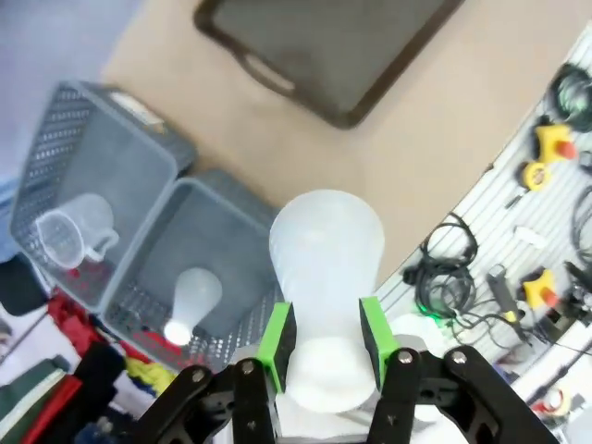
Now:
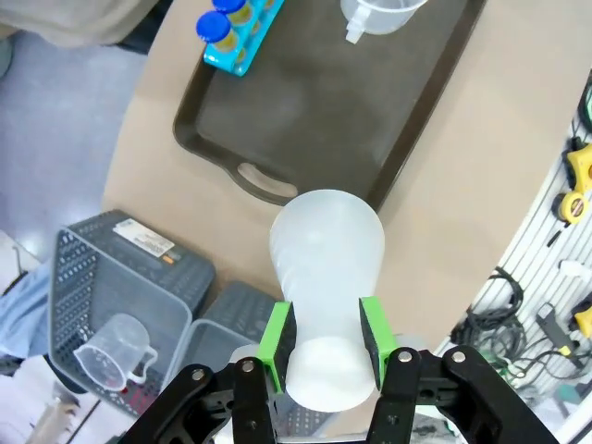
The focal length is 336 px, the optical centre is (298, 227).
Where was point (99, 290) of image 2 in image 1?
[72, 169]
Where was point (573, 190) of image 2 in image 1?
[537, 160]
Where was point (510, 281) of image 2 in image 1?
[466, 233]
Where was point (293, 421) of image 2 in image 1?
[245, 328]
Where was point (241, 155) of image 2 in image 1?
[248, 47]
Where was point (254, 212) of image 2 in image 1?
[249, 101]
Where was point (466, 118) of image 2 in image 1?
[452, 60]
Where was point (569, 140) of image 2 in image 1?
[538, 117]
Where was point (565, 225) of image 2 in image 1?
[525, 191]
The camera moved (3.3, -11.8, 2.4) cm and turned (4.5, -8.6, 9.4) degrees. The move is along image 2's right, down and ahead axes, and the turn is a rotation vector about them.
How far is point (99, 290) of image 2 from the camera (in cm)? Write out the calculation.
Match in image 1: (72, 169)
Lens distortion: too large to triangulate
Depth ≈ 53.1 cm
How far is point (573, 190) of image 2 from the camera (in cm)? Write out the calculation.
Match in image 1: (537, 160)
Lens distortion: too large to triangulate
Depth ≈ 50.1 cm
